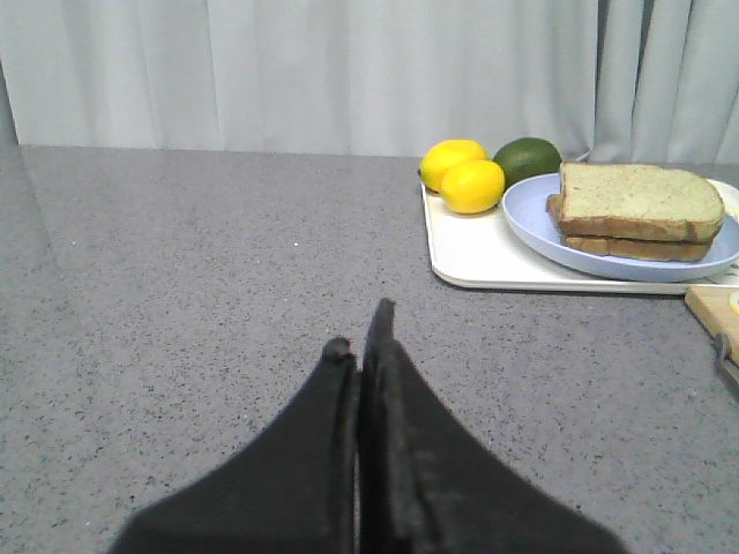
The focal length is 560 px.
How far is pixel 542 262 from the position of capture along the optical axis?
0.544m

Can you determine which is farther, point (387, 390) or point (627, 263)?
point (627, 263)

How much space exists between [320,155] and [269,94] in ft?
0.355

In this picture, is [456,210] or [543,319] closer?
[543,319]

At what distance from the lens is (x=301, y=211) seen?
64.3 cm

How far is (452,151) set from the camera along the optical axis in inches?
26.08

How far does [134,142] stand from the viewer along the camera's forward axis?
0.813 meters

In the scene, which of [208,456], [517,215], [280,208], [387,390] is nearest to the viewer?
[387,390]

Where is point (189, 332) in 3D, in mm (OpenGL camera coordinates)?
(-139, -63, -437)

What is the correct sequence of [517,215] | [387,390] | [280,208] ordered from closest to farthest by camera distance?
[387,390], [517,215], [280,208]

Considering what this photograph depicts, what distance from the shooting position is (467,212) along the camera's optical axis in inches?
24.66

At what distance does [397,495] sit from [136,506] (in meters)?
0.285

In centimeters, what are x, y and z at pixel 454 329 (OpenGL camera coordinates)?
(6.6, -6.2, -44.6)

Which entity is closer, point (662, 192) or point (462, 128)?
point (662, 192)

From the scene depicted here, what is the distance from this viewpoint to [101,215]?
62.2cm

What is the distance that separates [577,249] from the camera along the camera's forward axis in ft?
1.740

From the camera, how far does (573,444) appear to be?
13.60 inches

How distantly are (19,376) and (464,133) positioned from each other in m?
0.613

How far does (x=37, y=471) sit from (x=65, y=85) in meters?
0.617

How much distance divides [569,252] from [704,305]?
0.111 metres

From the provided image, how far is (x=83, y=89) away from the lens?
0.779 m

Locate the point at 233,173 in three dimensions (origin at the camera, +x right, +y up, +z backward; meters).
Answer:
(-0.179, 0.102, -0.743)
